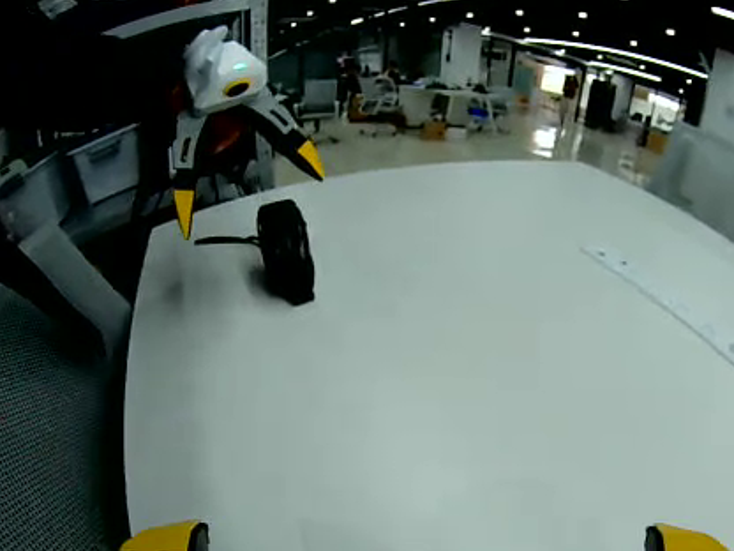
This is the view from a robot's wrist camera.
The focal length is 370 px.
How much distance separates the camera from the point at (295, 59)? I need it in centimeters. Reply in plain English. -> Seen from the camera, the point at (295, 59) lies at a depth of 474.8 centimeters.
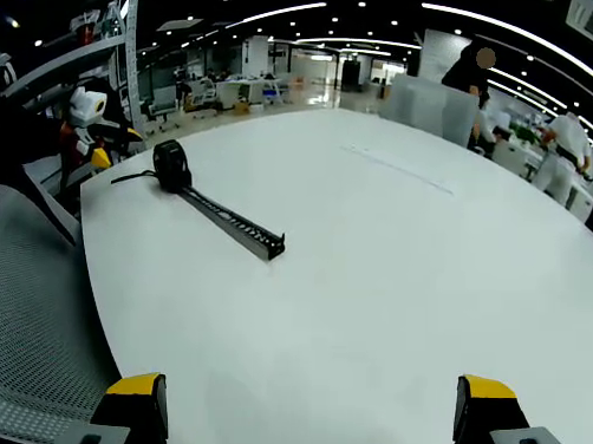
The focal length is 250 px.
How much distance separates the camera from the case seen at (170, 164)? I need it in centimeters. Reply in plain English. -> Seen from the camera, the case seen at (170, 164) lies at a depth of 38.2 centimeters.
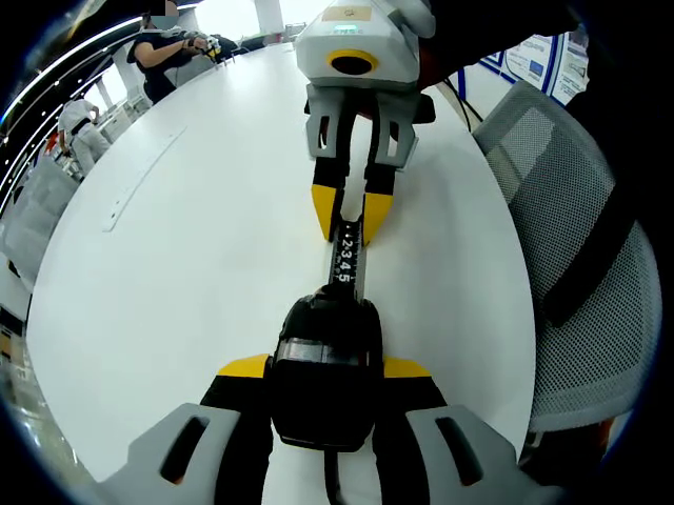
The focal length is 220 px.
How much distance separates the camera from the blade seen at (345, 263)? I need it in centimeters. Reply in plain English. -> Seen from the camera, the blade seen at (345, 263) lies at a depth of 17.8 centimeters.
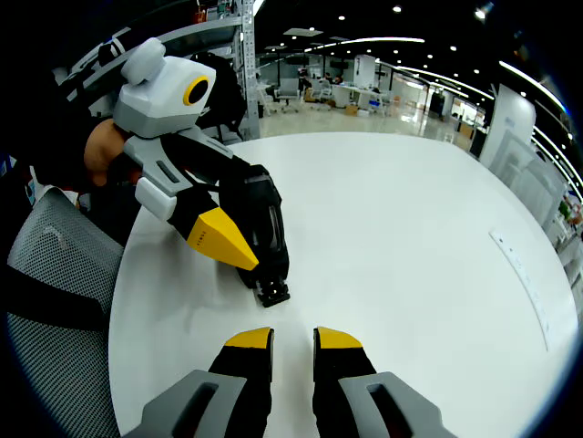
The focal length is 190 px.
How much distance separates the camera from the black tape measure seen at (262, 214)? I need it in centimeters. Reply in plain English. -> Seen from the camera, the black tape measure seen at (262, 214) lies at a depth of 13.3 centimeters.
